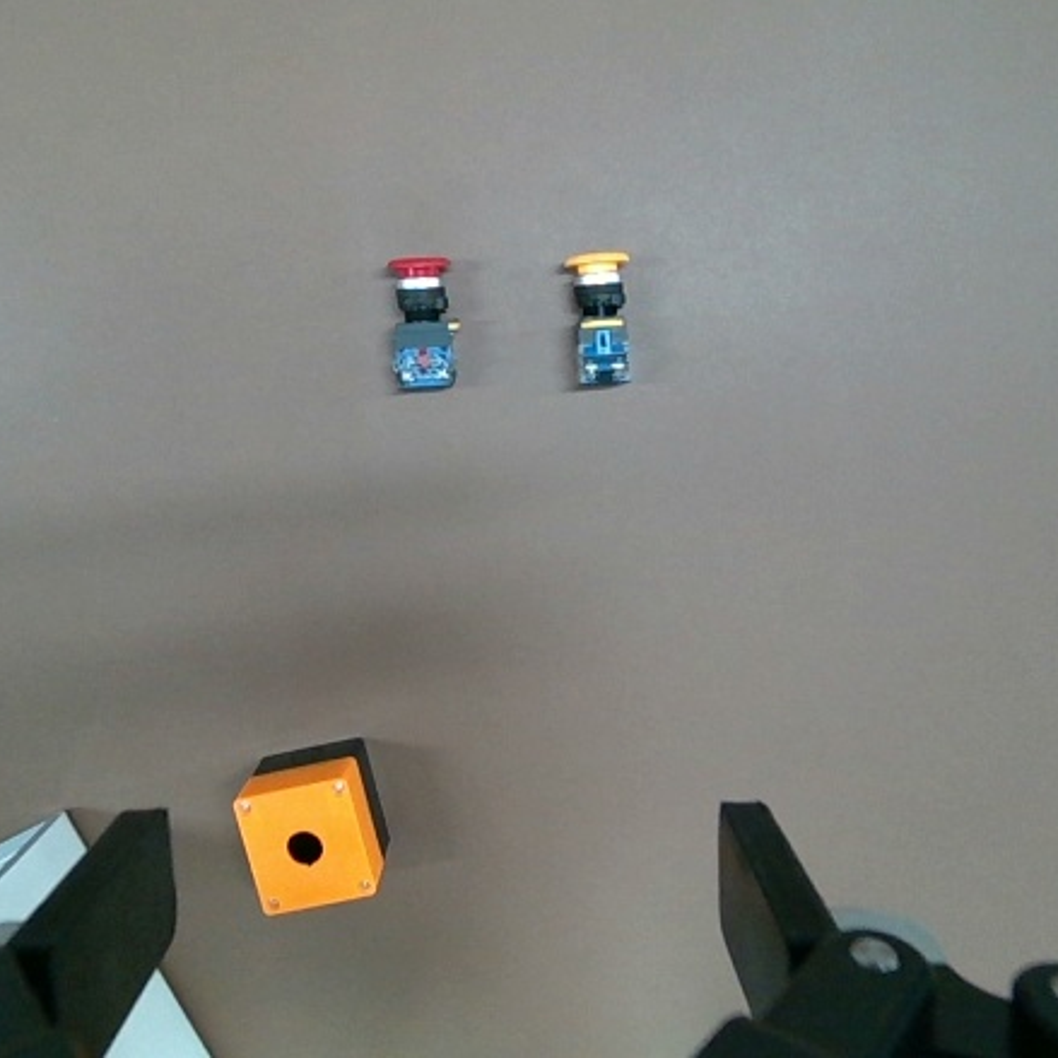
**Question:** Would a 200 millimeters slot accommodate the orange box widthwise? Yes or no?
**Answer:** Yes

